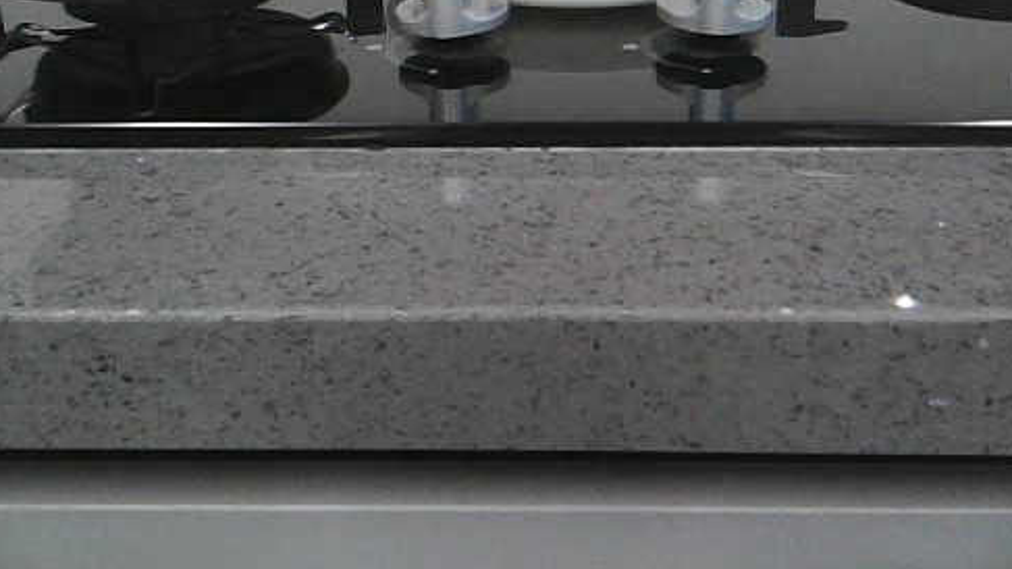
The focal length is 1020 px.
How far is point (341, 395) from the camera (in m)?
0.240
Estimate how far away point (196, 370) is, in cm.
23.8
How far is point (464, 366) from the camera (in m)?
0.236
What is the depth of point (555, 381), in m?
0.238
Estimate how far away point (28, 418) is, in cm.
24.4
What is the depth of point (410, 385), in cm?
23.9
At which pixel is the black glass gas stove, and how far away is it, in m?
(289, 3), 0.835 m
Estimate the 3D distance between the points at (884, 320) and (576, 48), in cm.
20.2
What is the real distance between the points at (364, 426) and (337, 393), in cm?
1.1
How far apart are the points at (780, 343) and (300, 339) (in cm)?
11.0
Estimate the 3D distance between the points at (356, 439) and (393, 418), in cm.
1.1
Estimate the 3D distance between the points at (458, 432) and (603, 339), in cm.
4.4
